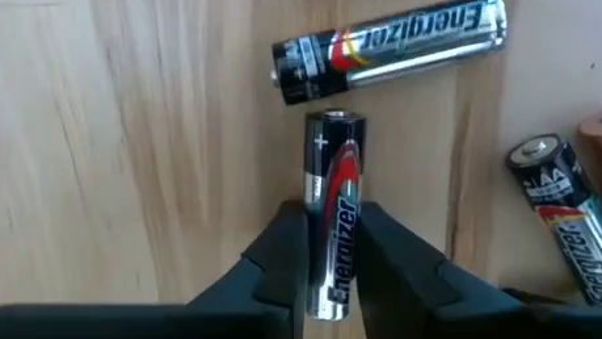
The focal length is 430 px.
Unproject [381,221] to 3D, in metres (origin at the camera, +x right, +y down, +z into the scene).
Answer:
(0.017, 0.011, 0.092)

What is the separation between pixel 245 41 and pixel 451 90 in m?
0.041

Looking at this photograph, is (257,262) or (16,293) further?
(16,293)

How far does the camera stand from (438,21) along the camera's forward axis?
77 mm

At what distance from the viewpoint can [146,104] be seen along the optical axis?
0.276ft

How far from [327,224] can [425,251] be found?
0.021 m

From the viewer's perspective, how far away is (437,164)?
8.9 centimetres

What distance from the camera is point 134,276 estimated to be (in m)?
0.098

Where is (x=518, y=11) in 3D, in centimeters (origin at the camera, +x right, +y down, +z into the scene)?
(4.1, -3.0, 7.9)

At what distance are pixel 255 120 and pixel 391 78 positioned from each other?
0.092ft

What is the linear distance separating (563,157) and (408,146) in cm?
3.0

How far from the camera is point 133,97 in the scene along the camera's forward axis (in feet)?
0.275

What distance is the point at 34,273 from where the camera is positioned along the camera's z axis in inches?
3.84

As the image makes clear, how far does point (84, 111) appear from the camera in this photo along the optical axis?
0.085 m

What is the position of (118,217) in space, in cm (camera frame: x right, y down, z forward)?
(-4.0, 1.1, 9.3)

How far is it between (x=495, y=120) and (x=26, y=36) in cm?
9.4

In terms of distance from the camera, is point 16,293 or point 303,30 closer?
point 303,30

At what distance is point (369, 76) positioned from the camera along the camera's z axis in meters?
0.080

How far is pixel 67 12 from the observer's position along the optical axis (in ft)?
0.256

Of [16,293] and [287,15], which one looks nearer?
[287,15]
